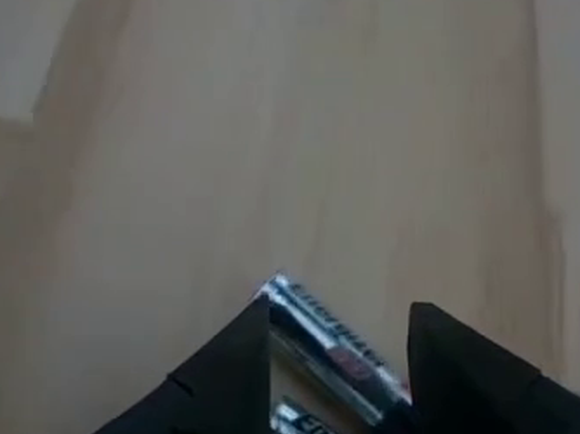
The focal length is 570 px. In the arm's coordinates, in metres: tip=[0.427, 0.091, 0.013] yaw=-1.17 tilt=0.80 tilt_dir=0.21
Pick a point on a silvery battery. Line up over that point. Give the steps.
Silvery battery: pixel (325, 341)
Where the gripper would land: (312, 344)
Gap right in the image ≈ 0.004 m
Gap up in the image ≈ 0.001 m
Image right, in the arm's axes = (cos(yaw), sin(yaw)) = (cos(-1.17), sin(-1.17)) = (0.390, -0.921)
Image up, in the arm's axes = (-sin(yaw), cos(yaw)) = (0.921, 0.390)
Move = gap right · image right + gap up · image up = 0.004 · (0.390, -0.921) + 0.001 · (0.921, 0.390) = (0.002, -0.003) m
Goal = tip + move = (0.427, 0.091) + (0.002, -0.003) = (0.429, 0.088) m
Length of the move = √(0.002² + (-0.003)²) = 0.004 m
Lined up before the move (within 0.02 m)? 0.004 < 0.02, so yes
